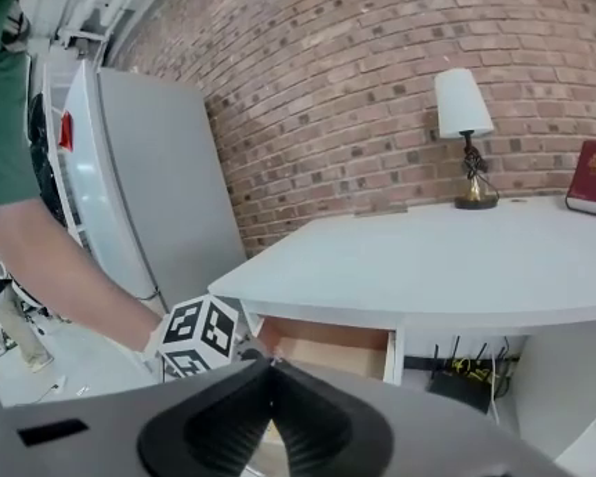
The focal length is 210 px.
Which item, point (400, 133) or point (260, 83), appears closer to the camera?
point (400, 133)

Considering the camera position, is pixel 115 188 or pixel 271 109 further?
pixel 271 109

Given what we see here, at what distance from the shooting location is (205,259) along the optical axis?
80.8cm

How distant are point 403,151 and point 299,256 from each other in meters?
0.536

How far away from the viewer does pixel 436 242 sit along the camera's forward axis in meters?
0.359

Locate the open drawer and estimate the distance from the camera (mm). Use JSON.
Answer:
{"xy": [329, 351], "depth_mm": 441}

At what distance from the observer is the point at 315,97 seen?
28.62 inches

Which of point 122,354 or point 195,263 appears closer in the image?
point 195,263

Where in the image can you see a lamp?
(461, 116)

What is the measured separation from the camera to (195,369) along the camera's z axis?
0.187 meters

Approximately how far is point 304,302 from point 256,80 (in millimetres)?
940

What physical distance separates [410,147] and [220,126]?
2.734 ft

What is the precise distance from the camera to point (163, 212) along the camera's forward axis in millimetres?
654

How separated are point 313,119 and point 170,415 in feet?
2.902

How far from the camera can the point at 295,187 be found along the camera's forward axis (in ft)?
2.887

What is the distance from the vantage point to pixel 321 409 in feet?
0.208

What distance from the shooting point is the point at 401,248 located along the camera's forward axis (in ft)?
1.229

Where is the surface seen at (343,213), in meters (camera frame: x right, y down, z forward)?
(0.180, -0.099, 0.829)

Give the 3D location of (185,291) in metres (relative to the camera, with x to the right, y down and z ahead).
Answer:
(-0.420, 0.195, 0.704)
